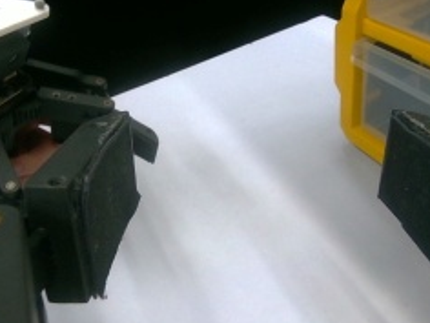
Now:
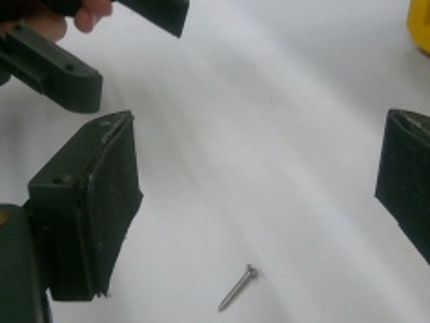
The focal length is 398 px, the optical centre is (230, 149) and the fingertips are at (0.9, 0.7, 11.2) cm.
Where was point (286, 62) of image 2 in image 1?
[246, 158]
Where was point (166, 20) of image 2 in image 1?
[142, 153]
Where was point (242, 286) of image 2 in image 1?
out of view
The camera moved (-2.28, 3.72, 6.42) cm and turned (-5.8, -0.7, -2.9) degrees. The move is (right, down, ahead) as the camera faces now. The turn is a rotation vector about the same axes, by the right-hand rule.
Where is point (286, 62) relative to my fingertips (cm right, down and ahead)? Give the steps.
In image 1: (246, 158)
Lens distortion: small
With the camera's turn undone = (246, 158) rotated by (5.8, 0.7, 2.9) degrees = (251, 119)
Parallax in y = 119 - 62 = 57 px
Pixels from centre = 119 - 149 = -30 px
Depth = (focal length * move down - pixels from centre * move ahead) / parallax = (398 * 3.72 - (-30) * 6.42) / 57 = (1480.56 - (-192.6)) / 57 = 1673.16 / 57 = 29.4 cm
Right of the camera = (x - centre x) * depth / focal length = (286 - 230) * 29.4 / 398 = 4.1 cm
Down from the camera = (y - centre y) * depth / focal length = (62 - 149) * 29.4 / 398 = -6.4 cm
Offset = (right, down, depth) - fingertips = (4.1, -6.4, 29.4) - (0.9, 0.7, 11.2) = (3.2, -7.1, 18.2) cm
Between the fingers? no
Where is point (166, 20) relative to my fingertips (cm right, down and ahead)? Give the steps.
In image 1: (142, 153)
Lens distortion: small
With the camera's turn undone = (142, 153) rotated by (5.8, 0.7, 2.9) degrees = (148, 108)
Parallax in y = 108 - 20 = 88 px
Pixels from centre = 108 - 149 = -41 px
Depth = (focal length * move down - pixels from centre * move ahead) / parallax = (398 * 3.72 - (-41) * 6.42) / 88 = (1480.56 - (-263.22)) / 88 = 1743.78 / 88 = 19.8 cm
Right of the camera = (x - centre x) * depth / focal length = (166 - 230) * 19.8 / 398 = -3.2 cm
Down from the camera = (y - centre y) * depth / focal length = (20 - 149) * 19.8 / 398 = -6.4 cm
Offset = (right, down, depth) - fingertips = (-3.2, -6.4, 19.8) - (0.9, 0.7, 11.2) = (-4.1, -7.1, 8.6) cm
Between the fingers? no
